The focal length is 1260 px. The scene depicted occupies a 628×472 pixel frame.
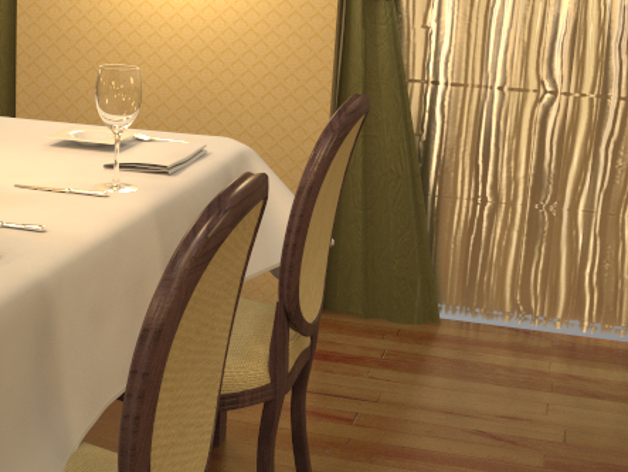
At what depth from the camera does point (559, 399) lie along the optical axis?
3574 mm

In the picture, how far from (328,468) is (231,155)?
80 cm

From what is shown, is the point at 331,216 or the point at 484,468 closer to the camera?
the point at 331,216

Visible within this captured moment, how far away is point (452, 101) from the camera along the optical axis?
4.10 meters

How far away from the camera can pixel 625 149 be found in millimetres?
4029

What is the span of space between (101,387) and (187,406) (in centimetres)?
40

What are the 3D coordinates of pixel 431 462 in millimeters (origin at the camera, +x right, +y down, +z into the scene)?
(285, 552, 3086)

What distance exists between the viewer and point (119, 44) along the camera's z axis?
410cm

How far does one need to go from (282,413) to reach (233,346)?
0.98 meters

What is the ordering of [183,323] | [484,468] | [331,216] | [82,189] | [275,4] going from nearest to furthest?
[183,323] < [82,189] < [331,216] < [484,468] < [275,4]

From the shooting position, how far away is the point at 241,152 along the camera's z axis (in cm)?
285

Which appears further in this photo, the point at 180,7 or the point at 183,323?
the point at 180,7

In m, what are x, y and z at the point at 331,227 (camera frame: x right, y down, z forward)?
(0.03, -0.02, 2.59)

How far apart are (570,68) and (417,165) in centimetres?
56

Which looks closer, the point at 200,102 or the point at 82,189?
the point at 82,189

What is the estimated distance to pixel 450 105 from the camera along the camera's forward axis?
13.5 ft

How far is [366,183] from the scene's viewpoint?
4075 mm

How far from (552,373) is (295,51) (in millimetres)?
1269

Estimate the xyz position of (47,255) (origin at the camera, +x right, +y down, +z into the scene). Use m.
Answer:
(-0.40, 0.03, 1.88)

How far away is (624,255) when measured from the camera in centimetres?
411

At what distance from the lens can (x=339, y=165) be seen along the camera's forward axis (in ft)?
8.03

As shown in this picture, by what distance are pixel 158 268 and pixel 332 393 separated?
1.33 metres

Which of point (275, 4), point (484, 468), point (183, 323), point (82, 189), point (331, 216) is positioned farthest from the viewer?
point (275, 4)
